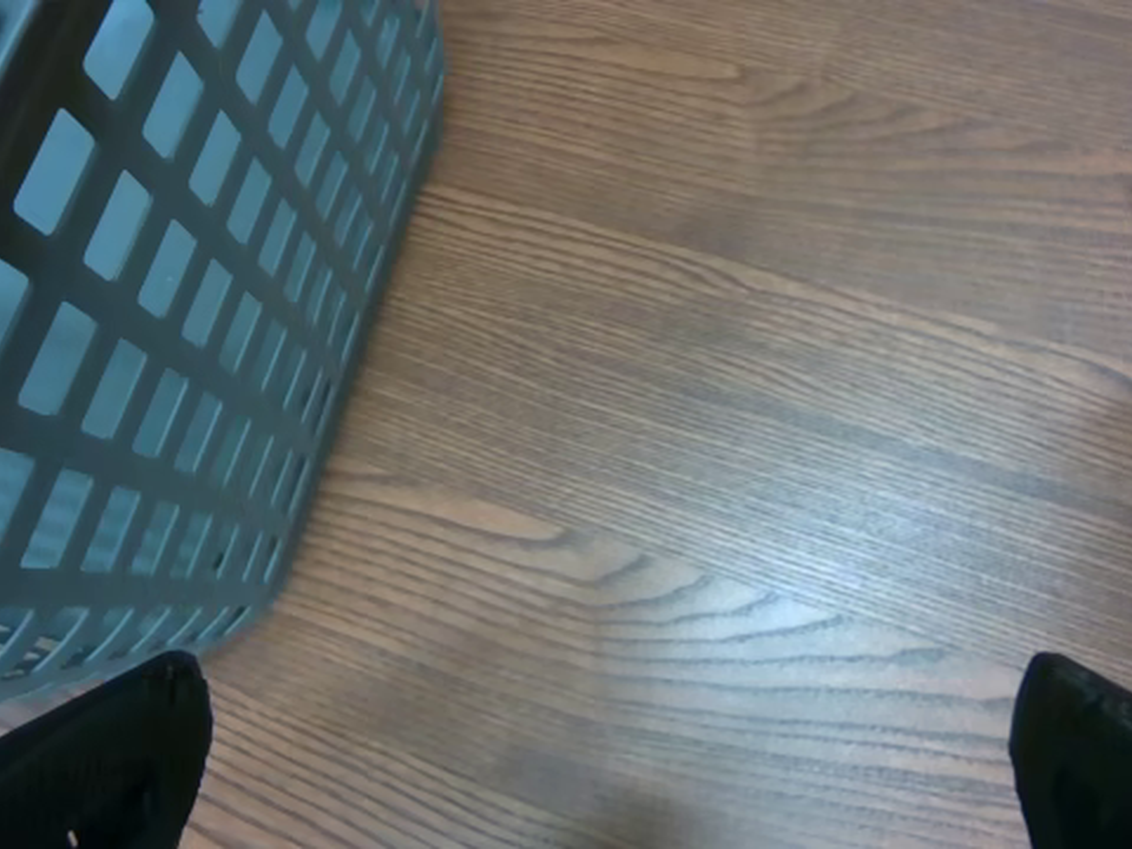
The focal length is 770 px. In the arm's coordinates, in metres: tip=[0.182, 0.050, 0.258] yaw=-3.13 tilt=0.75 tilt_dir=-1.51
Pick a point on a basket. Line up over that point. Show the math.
Basket: at (135, 166)
Spot straight below the gripper: (618, 670)
Gap right in the picture ≈ -0.114 m
Gap up in the picture ≈ 0.116 m
Picture right, in the arm's axes = (cos(yaw), sin(yaw)) = (cos(-3.13), sin(-3.13)) = (-1.000, -0.012)
Picture up, in the arm's axes = (-sin(yaw), cos(yaw)) = (0.012, -1.000)
Move = gap right · picture right + gap up · picture up = -0.114 · (-1.000, -0.012) + 0.116 · (0.012, -1.000) = (0.115, -0.115) m
Target = tip + move = (0.182, 0.050) + (0.115, -0.115) = (0.297, -0.065) m
Distance to move = √(0.115² + (-0.115)²) = 0.163 m
Already lined up (within 0.02 m)? 0.163 ≥ 0.02, so no
